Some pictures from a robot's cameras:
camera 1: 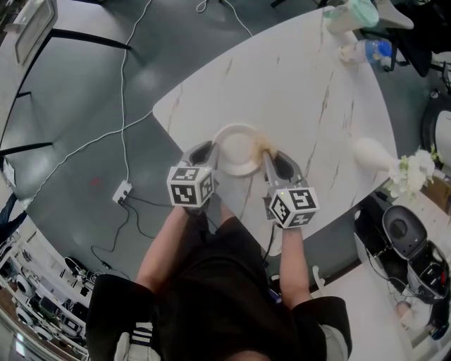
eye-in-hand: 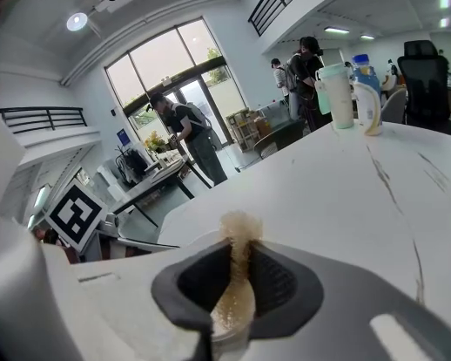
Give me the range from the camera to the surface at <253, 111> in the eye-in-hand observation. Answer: 3.28 metres
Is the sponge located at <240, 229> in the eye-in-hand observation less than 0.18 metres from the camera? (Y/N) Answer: Y
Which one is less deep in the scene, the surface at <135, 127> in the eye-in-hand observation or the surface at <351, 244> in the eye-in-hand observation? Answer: the surface at <351, 244> in the eye-in-hand observation
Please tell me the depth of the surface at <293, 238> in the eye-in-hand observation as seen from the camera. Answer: 0.15 metres
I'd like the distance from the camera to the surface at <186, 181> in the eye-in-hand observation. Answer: 3.27 metres
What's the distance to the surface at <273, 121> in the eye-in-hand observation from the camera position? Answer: 3.51 metres
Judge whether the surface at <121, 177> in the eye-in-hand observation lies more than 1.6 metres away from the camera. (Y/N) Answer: Y
